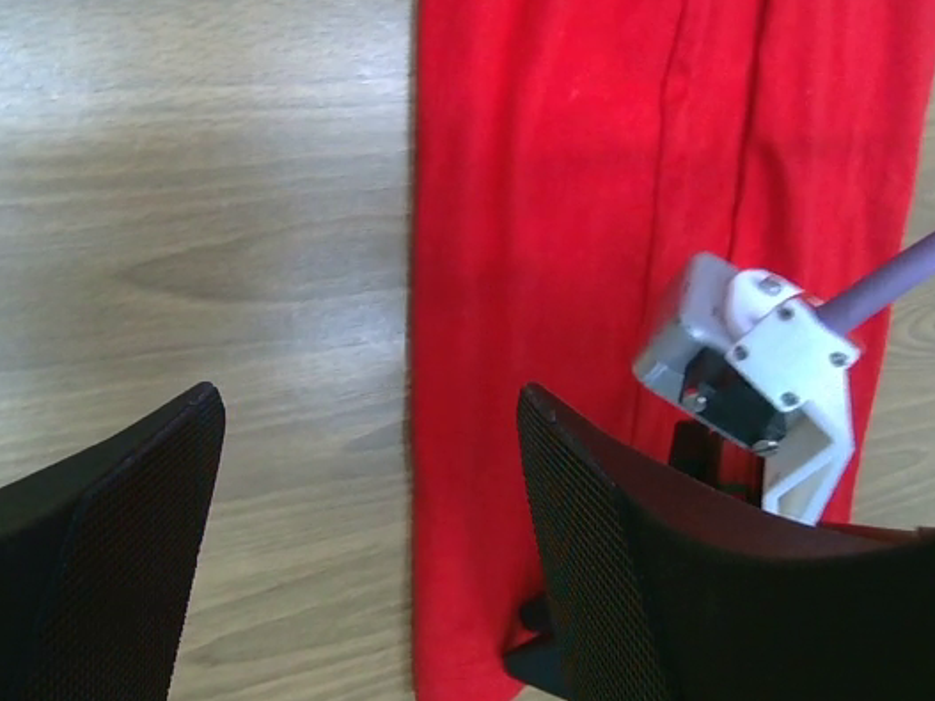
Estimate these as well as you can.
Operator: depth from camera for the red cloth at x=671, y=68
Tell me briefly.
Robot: Close to 0.258 m.
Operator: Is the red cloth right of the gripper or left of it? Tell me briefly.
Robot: Right, that's it.
